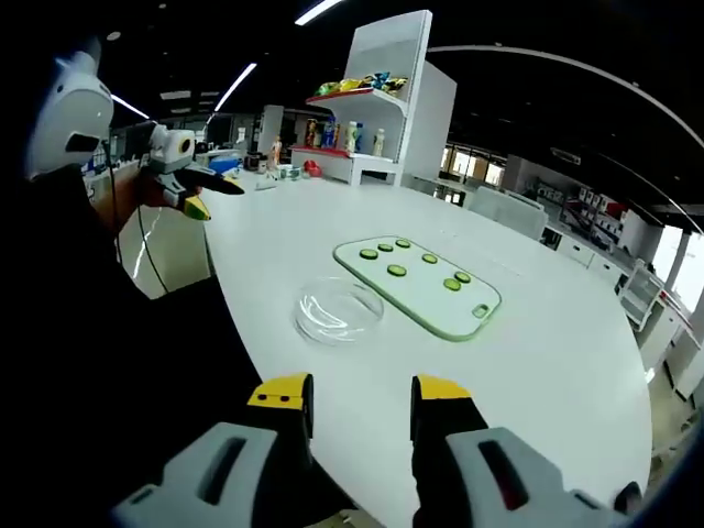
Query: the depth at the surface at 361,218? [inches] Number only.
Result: 25.4
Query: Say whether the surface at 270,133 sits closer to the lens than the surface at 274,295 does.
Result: no
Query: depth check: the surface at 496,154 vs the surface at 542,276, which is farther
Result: surface at 496,154
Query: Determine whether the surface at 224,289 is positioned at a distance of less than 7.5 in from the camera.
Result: no
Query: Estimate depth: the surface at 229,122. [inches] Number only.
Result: 190.2
